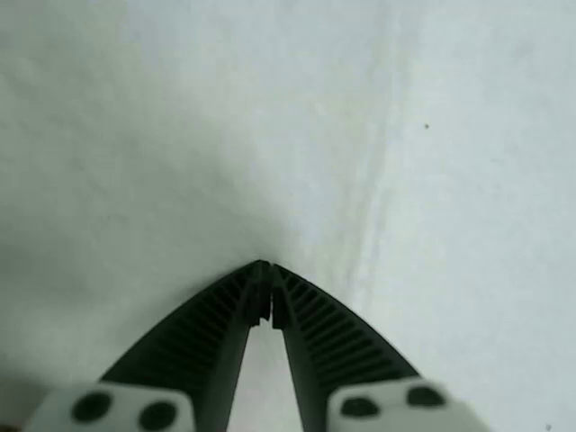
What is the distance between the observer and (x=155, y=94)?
0.333 ft

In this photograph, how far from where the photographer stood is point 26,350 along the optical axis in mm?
116

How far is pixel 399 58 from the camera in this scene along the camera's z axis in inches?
4.10

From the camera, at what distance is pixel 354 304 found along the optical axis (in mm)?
123

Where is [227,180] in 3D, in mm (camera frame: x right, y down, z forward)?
(-19, -10, 109)

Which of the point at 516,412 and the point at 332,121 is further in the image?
the point at 516,412

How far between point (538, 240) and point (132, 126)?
121mm

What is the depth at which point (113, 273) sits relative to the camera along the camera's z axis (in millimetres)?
113

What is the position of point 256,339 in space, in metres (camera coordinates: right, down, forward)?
(-0.012, 0.038, 0.123)

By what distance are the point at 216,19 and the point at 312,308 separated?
75 mm

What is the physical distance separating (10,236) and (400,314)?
0.112m

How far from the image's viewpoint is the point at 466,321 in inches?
5.08

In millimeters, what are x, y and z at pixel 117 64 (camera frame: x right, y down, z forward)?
(-44, -37, 99)

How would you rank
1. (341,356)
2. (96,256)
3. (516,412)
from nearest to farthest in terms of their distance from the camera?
(341,356) → (96,256) → (516,412)

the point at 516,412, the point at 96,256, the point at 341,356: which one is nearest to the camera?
the point at 341,356

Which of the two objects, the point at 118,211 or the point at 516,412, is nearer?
the point at 118,211

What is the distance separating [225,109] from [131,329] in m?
0.069

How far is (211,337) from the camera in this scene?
0.094 m

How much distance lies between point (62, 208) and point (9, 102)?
2.8cm

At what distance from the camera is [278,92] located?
0.104m

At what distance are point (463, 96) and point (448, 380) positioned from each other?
8.9cm

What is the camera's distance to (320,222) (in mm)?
115
